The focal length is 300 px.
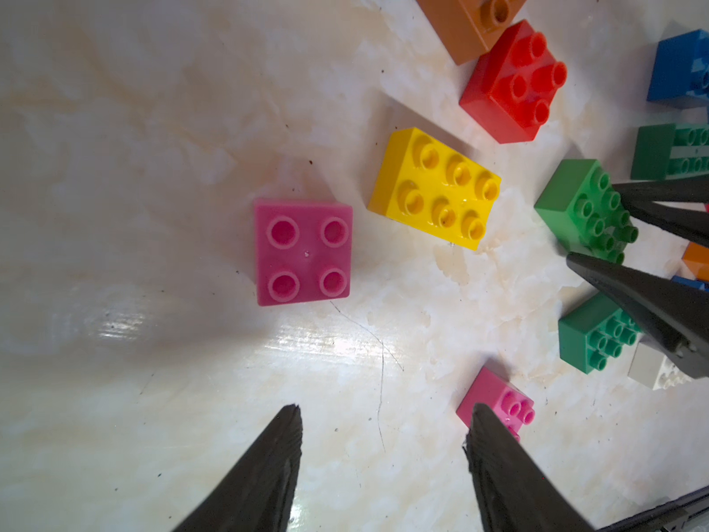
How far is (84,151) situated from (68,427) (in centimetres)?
8.3

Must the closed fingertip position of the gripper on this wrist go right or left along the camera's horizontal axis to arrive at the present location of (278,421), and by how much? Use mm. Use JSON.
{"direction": "left", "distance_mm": 30}

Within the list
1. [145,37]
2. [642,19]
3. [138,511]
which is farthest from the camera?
[642,19]

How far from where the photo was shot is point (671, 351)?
0.458 feet

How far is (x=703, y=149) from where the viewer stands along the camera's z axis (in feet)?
0.554

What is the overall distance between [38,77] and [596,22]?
22.4 centimetres

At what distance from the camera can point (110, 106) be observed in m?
0.088

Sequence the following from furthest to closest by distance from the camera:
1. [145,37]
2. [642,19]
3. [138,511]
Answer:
[642,19] → [138,511] → [145,37]

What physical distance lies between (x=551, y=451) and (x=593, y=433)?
0.054 m

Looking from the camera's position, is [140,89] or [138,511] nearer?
[140,89]

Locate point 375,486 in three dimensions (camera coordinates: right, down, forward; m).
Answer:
(0.013, 0.112, 0.165)

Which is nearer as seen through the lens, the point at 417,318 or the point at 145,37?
the point at 145,37

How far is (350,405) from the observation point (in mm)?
144

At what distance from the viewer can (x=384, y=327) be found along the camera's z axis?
0.140m

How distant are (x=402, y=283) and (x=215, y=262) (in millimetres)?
76

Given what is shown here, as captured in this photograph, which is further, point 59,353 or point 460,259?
point 460,259

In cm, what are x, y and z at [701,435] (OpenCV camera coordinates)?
(46.3, 21.2, 36.1)

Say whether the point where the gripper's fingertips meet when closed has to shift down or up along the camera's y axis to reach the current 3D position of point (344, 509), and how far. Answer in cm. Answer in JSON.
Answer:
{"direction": "down", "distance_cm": 7.2}

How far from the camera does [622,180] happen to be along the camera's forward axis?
0.175 meters

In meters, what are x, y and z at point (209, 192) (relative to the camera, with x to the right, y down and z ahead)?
(-0.047, -0.023, 0.102)

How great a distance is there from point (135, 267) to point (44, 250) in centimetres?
2.1

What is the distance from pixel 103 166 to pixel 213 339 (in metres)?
0.061

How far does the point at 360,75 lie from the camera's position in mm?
107

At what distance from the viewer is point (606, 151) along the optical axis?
0.164m

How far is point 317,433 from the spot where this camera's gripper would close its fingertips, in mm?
58

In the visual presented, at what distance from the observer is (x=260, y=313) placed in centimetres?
11.8

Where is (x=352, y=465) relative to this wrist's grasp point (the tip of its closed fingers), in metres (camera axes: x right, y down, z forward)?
(-0.009, 0.047, 0.058)
